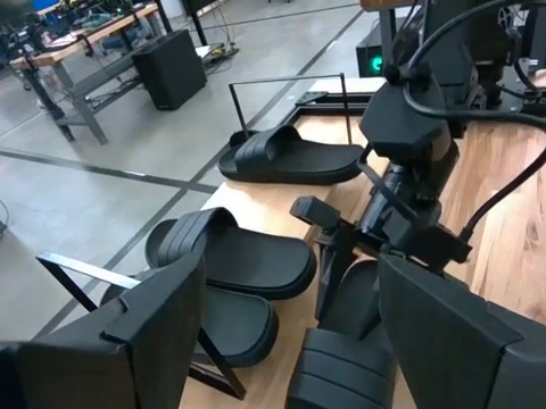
Question: Depth of point x=272, y=359 from the viewer, in m?
Answer: about 0.43 m

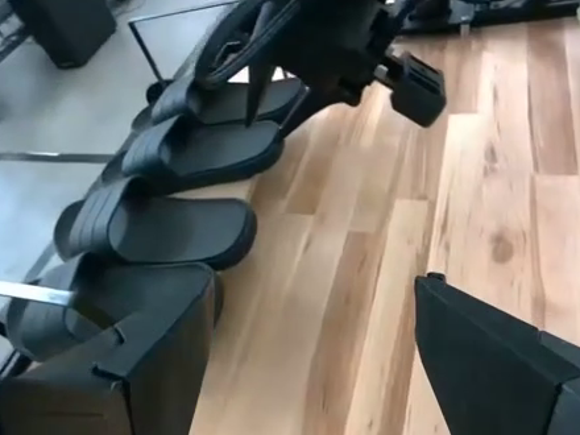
Question: Depth of point x=465, y=425 from the viewer, in m?
Answer: about 0.08 m

